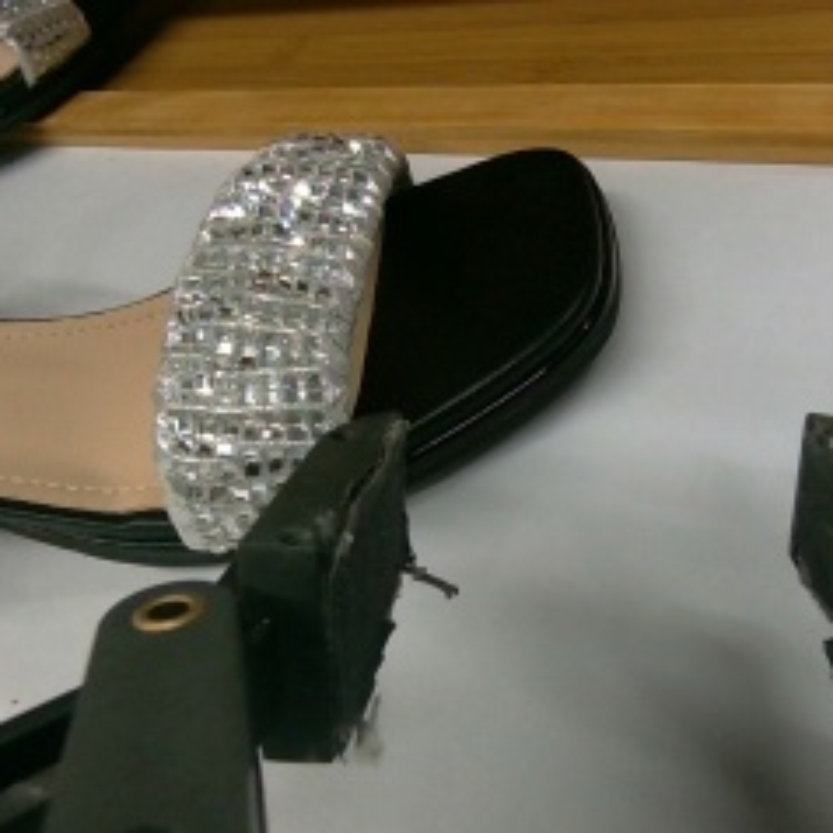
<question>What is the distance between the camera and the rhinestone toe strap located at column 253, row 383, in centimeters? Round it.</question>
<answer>12</answer>
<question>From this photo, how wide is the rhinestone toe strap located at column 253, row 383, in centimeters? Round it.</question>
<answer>3</answer>
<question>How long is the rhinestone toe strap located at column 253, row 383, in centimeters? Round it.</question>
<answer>8</answer>
